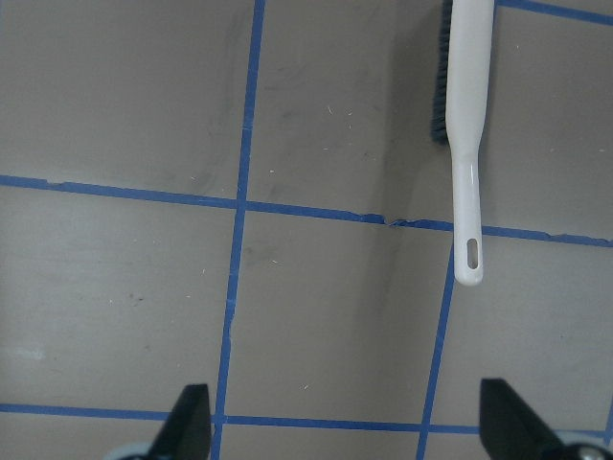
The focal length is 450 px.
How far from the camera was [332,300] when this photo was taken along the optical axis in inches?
19.03

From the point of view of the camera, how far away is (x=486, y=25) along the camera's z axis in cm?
40.3

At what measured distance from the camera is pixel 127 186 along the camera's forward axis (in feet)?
1.45

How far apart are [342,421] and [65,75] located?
46.2 cm

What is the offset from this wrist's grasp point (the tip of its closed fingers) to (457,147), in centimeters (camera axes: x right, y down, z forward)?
(12.7, -13.6, 25.3)

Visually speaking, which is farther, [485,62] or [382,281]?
[382,281]

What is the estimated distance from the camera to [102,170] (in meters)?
0.44

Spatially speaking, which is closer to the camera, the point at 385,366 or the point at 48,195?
the point at 48,195

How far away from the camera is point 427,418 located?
0.52 metres

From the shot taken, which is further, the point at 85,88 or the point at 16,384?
the point at 16,384

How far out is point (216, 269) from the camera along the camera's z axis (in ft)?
1.52

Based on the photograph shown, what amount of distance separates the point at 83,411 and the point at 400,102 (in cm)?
46.8

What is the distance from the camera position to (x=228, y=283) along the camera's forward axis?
0.47 metres

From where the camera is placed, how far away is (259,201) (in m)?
0.46

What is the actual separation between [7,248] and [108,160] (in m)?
0.14

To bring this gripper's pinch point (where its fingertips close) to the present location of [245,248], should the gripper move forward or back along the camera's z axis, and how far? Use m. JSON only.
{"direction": "forward", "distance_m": 0.304}

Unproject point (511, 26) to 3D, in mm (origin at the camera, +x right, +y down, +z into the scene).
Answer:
(211, -212, 457)

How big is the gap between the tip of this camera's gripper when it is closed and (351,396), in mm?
368

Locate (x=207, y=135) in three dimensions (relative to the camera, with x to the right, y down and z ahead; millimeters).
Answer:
(-100, -96, 443)

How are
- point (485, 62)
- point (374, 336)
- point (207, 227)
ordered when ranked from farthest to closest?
point (374, 336)
point (207, 227)
point (485, 62)

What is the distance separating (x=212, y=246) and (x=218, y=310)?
0.07 metres

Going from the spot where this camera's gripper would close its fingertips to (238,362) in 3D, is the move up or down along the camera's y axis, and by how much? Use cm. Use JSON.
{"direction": "down", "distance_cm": 8.5}

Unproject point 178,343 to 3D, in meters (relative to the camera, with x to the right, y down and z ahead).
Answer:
(-0.137, 0.119, 0.473)

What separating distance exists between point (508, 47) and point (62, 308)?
0.53 meters

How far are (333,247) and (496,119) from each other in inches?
8.66

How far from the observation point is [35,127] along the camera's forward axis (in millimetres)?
425

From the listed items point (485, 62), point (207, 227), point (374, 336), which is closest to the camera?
point (485, 62)
